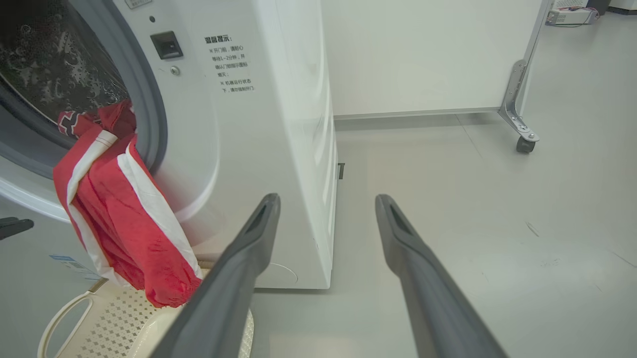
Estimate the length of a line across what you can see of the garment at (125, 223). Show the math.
Real size: about 30.1 cm
Edges: (78, 113), (160, 306)
Apparent size = sqrt((160 - 78)^2 + (306 - 113)^2) = 210 px
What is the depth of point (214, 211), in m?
0.32
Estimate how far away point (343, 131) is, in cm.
99.3
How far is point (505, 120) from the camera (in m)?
0.79
